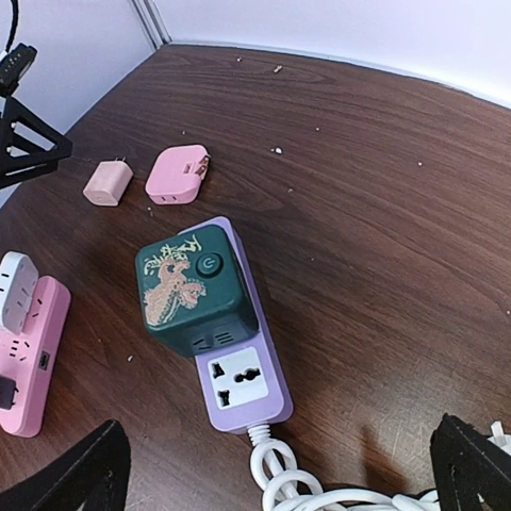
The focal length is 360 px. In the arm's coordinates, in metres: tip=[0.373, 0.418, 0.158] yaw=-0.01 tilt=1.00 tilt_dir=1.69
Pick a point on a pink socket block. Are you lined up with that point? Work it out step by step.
Pink socket block: at (108, 183)
Where the gripper would land if it went straight down: (327, 452)
Gap right in the image ≈ -0.202 m
Gap up in the image ≈ 0.247 m
Image right, in the arm's axes = (cos(yaw), sin(yaw)) = (cos(-0.01), sin(-0.01)) = (1.000, -0.010)
Image up, in the arm's axes = (-sin(yaw), cos(yaw)) = (0.010, 1.000)
Move = gap right × image right + gap up × image up = -0.202 × (1.000, -0.010) + 0.247 × (0.010, 1.000) = (-0.200, 0.249) m
Goal = tip + move = (0.373, 0.418) + (-0.200, 0.249) = (0.173, 0.667) m
Length of the move = √((-0.200)² + 0.249²) = 0.319 m
Lined up (within 0.02 m)? 0.319 ≥ 0.02, so no
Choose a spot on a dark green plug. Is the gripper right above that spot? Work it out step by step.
Dark green plug: at (196, 302)
Where the gripper would land if it went straight down: (327, 452)
Gap right in the image ≈ -0.054 m
Gap up in the image ≈ 0.073 m
Image right, in the arm's axes = (cos(yaw), sin(yaw)) = (cos(-0.01), sin(-0.01)) = (1.000, -0.010)
Image up, in the arm's axes = (-sin(yaw), cos(yaw)) = (0.010, 1.000)
Move = gap right × image right + gap up × image up = -0.054 × (1.000, -0.010) + 0.073 × (0.010, 1.000) = (-0.053, 0.074) m
Goal = tip + move = (0.373, 0.418) + (-0.053, 0.074) = (0.320, 0.492) m
Length of the move = √((-0.053)² + 0.074²) = 0.091 m
Lined up (within 0.02 m)? 0.091 ≥ 0.02, so no
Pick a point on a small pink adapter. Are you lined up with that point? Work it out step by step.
Small pink adapter: at (179, 170)
Where the gripper would land if it went straight down: (327, 452)
Gap right in the image ≈ -0.123 m
Gap up in the image ≈ 0.252 m
Image right, in the arm's axes = (cos(yaw), sin(yaw)) = (cos(-0.01), sin(-0.01)) = (1.000, -0.010)
Image up, in the arm's axes = (-sin(yaw), cos(yaw)) = (0.010, 1.000)
Move = gap right × image right + gap up × image up = -0.123 × (1.000, -0.010) + 0.252 × (0.010, 1.000) = (-0.120, 0.253) m
Goal = tip + move = (0.373, 0.418) + (-0.120, 0.253) = (0.253, 0.671) m
Length of the move = √((-0.120)² + 0.253²) = 0.280 m
Lined up (within 0.02 m)? 0.280 ≥ 0.02, so no
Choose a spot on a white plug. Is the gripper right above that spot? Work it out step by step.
White plug: at (9, 302)
Where the gripper would land if it went straight down: (327, 452)
Gap right in the image ≈ -0.233 m
Gap up in the image ≈ 0.092 m
Image right, in the arm's axes = (cos(yaw), sin(yaw)) = (cos(-0.01), sin(-0.01)) = (1.000, -0.010)
Image up, in the arm's axes = (-sin(yaw), cos(yaw)) = (0.010, 1.000)
Move = gap right × image right + gap up × image up = -0.233 × (1.000, -0.010) + 0.092 × (0.010, 1.000) = (-0.232, 0.094) m
Goal = tip + move = (0.373, 0.418) + (-0.232, 0.094) = (0.141, 0.512) m
Length of the move = √((-0.232)² + 0.094²) = 0.250 m
Lined up (within 0.02 m)? 0.250 ≥ 0.02, so no
